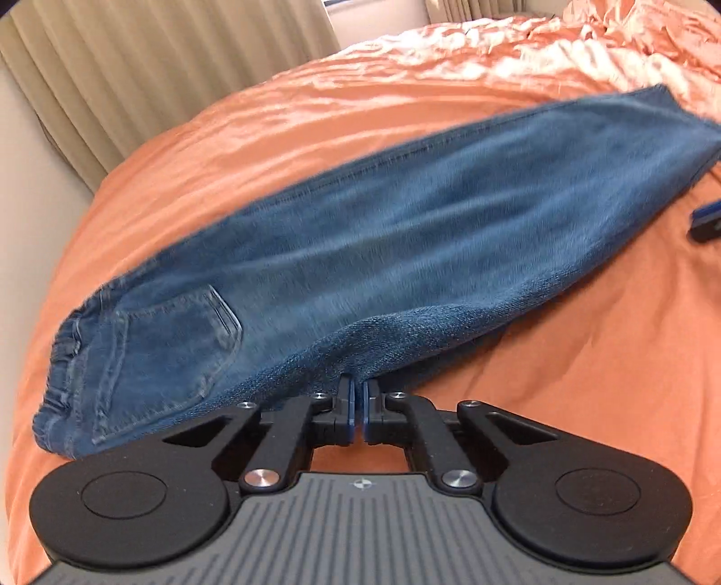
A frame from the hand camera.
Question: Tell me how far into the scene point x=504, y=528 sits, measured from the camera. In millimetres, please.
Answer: Roughly 46 millimetres from the viewpoint.

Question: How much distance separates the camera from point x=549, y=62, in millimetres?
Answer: Roughly 446 millimetres from the viewpoint.

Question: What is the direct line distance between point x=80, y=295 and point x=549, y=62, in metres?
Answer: About 0.891 metres.

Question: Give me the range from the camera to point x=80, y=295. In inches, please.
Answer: 14.5 inches.

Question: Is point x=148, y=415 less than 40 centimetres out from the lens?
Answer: yes

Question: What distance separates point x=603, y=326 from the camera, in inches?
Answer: Its depth is about 6.9 inches.

